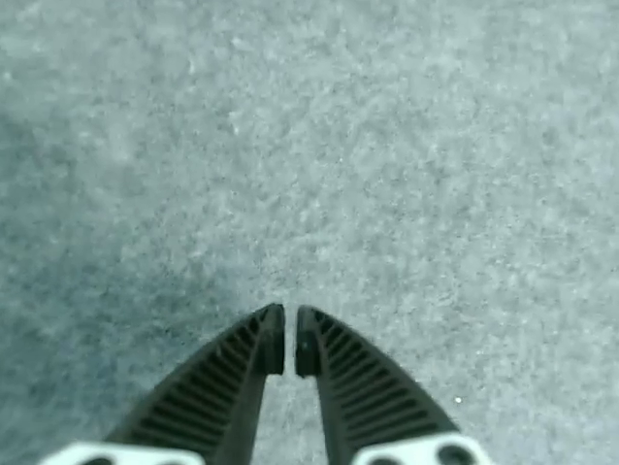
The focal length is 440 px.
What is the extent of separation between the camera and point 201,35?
0.19m

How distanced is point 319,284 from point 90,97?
0.381ft

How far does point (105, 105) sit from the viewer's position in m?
0.17

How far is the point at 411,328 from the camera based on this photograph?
0.536 feet

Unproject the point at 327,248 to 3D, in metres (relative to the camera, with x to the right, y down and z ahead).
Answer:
(0.007, 0.006, 0.168)

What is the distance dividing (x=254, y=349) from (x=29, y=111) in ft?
0.44

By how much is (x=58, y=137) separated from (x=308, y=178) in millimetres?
96

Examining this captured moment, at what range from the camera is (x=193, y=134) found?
0.575 ft

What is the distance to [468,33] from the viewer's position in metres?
0.21

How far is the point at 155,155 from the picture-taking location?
0.17m

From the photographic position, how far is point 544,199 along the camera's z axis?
0.18 meters

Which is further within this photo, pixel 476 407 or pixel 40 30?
pixel 40 30

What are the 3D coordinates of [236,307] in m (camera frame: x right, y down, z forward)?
(-0.026, 0.027, 0.158)

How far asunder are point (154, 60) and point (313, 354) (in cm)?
14.0

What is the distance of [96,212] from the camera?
0.16m

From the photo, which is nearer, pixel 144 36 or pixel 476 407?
pixel 476 407

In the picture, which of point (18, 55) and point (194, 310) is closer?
point (194, 310)

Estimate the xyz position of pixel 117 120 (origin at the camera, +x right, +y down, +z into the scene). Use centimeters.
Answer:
(-7.5, -4.4, 17.3)

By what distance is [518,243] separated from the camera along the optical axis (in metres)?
0.18

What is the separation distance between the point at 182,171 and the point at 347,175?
6.5 cm

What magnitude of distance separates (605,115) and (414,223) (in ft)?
0.37
